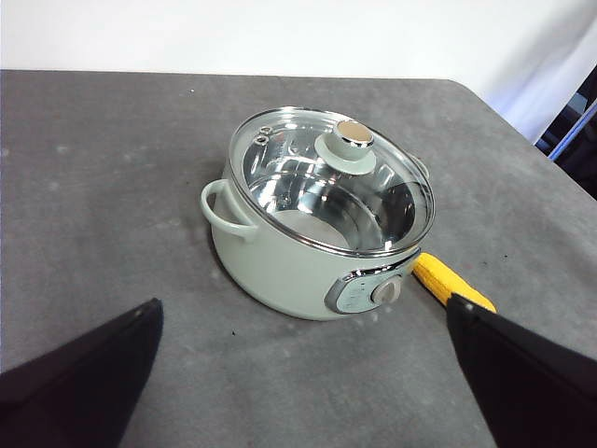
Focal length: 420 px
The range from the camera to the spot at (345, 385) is 0.453 m.
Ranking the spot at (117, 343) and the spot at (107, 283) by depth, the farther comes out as the spot at (107, 283).
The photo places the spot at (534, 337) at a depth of 0.101 m.
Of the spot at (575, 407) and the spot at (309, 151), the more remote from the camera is the spot at (309, 151).
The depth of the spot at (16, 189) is 0.503 m.
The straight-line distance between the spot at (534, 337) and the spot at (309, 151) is 0.454 m.
